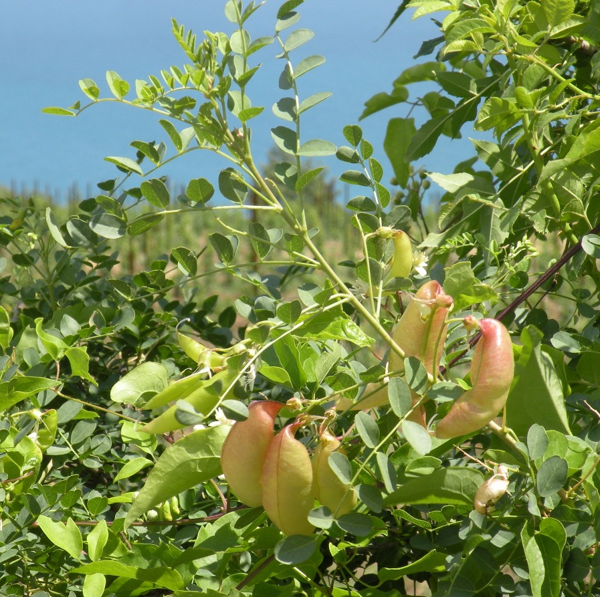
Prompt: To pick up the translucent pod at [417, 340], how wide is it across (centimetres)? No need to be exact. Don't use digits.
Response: Three centimetres.

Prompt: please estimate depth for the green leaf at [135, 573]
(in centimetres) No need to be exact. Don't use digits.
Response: Fifty-six centimetres.

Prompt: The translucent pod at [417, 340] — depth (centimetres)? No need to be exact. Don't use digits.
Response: Fifty-one centimetres.

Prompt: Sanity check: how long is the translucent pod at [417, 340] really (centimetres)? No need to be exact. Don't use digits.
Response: Seven centimetres.

